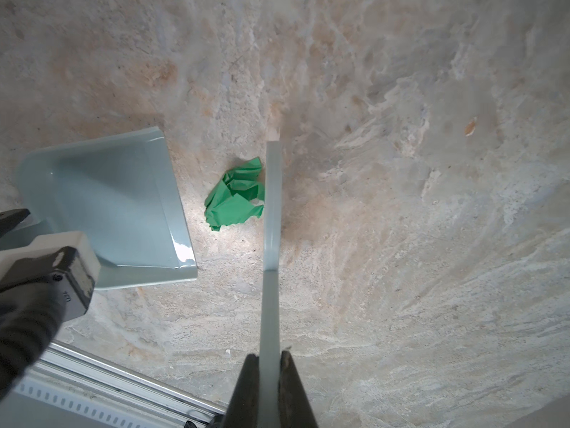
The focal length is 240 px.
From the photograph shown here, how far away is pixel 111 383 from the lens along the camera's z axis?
28.7cm

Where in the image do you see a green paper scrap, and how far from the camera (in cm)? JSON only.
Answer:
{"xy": [235, 200], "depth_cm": 18.5}

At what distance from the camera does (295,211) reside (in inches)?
8.30

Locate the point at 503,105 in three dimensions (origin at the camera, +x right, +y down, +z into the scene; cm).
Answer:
(15.0, -6.9, 18.8)

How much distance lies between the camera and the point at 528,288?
251 mm

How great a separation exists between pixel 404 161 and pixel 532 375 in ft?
1.012

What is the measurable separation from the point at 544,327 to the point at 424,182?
0.217 m

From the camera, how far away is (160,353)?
0.272 metres

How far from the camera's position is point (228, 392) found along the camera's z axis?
0.992ft

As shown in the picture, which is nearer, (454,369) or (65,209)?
(65,209)

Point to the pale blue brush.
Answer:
[271, 207]

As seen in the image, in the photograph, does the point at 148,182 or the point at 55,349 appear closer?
the point at 148,182

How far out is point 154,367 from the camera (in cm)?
28.1

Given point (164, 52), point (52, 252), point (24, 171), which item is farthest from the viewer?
point (24, 171)

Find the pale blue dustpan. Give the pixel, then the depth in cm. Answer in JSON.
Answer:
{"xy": [109, 200], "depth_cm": 19.8}

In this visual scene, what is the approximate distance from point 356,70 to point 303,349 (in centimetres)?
26.0

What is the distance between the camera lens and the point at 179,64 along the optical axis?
16.6cm

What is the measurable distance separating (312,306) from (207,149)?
0.582 feet

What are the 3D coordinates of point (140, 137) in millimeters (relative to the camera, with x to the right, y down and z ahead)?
(-114, -55, 182)

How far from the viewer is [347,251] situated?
228 mm
